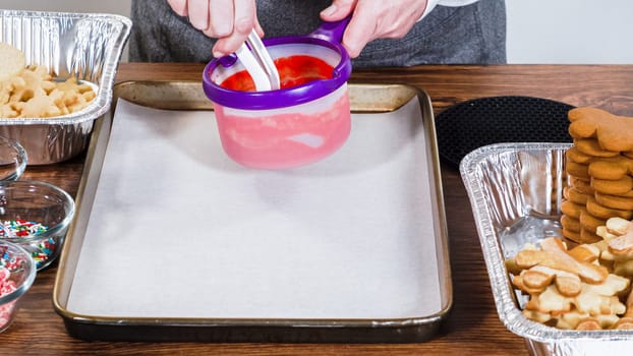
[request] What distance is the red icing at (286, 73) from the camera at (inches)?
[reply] 49.3
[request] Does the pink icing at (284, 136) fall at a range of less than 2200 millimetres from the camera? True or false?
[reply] true
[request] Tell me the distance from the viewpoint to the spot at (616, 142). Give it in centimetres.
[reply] 106.1
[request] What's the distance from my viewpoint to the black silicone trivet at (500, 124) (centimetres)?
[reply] 129.4
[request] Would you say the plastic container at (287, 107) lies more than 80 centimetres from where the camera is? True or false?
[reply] true
